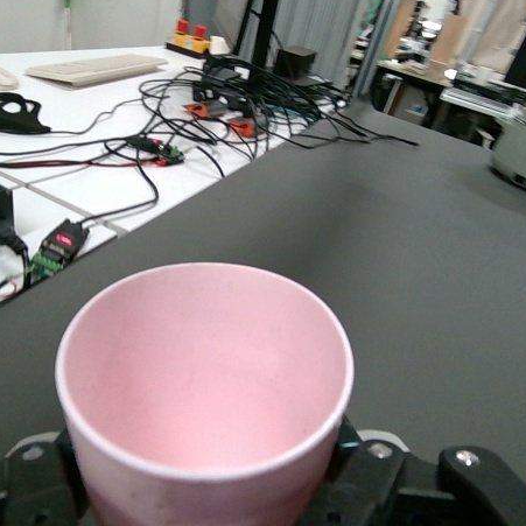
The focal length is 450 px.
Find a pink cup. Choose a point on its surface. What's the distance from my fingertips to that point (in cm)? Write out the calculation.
Where the fingertips would meet: pixel (214, 422), depth ≈ 16.4 cm
Pink cup: pixel (204, 374), depth ≈ 15.5 cm
Ahead = object depth - fingertip depth = 15.5 - 16.4 = -0.9 cm
Right of the fingertips ≈ -0.3 cm
Down from the fingertips ≈ -2.0 cm
Straight-line distance = √(ahead² + right² + down²) = √((-0.9)² + (-0.3)² + (-2.0)²) = 2.2 cm
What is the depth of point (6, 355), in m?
0.345
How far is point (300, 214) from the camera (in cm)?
67.8
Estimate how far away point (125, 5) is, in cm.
233.0
